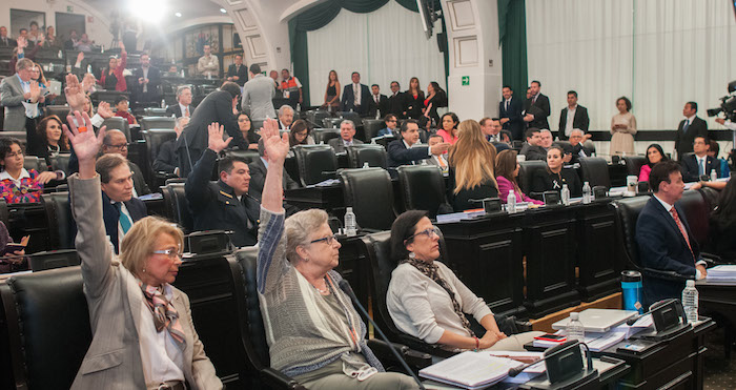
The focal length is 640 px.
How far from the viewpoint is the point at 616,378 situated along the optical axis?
80.6 inches

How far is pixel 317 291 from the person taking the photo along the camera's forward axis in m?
2.24

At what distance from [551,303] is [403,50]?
9.35 metres

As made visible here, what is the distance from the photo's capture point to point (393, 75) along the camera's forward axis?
1304 cm

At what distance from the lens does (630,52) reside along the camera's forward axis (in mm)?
9594

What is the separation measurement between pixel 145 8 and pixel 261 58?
210 inches

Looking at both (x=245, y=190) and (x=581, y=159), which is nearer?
(x=245, y=190)

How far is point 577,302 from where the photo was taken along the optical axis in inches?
169

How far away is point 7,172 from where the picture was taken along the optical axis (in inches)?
160

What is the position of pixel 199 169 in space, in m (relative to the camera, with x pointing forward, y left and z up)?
(3.22, 0.84, 0.13)

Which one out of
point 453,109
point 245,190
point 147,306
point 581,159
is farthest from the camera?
point 453,109

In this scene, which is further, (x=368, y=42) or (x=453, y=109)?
(x=368, y=42)

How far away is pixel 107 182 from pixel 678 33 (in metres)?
8.69

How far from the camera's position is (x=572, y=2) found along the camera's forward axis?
10.1m

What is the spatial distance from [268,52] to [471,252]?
1139 cm

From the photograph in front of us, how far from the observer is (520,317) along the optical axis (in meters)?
3.97

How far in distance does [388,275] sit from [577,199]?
97.9 inches

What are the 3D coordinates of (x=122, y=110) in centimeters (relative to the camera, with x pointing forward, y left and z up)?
(802, 306, 105)

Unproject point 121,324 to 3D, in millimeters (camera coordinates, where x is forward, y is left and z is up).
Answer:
(1852, 709, -372)

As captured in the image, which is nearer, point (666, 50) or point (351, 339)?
point (351, 339)

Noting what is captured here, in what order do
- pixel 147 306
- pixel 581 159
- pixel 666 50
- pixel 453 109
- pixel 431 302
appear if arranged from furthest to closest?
pixel 453 109
pixel 666 50
pixel 581 159
pixel 431 302
pixel 147 306

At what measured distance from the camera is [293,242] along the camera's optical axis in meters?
2.28

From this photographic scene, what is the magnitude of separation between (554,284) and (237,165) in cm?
218
